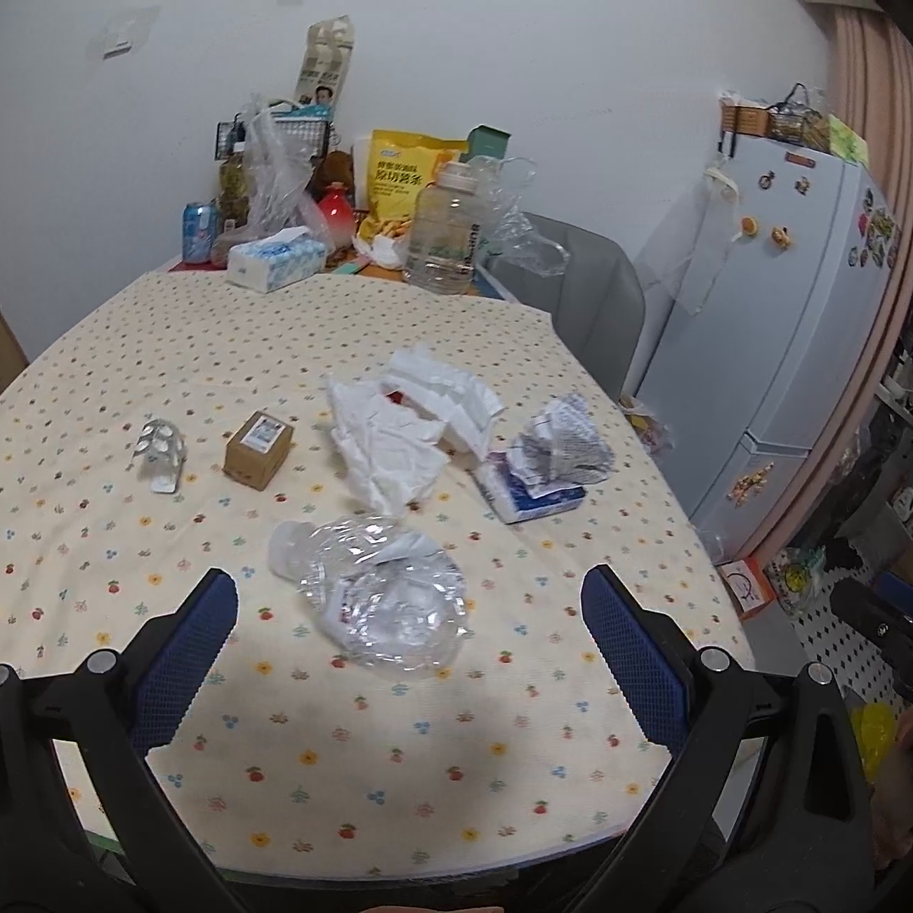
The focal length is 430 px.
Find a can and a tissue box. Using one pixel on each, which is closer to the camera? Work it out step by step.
Can: pixel (198, 220), depth ≈ 61.7 cm
Tissue box: pixel (503, 489), depth ≈ 30.3 cm
Comparison: 30.3 < 61.7
Answer: tissue box
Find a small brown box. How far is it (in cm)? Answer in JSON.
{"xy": [257, 451], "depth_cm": 27.0}
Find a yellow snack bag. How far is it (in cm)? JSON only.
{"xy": [405, 163], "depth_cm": 75.9}
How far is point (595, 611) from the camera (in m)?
0.10
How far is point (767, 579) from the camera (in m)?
1.23
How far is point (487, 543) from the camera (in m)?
0.28
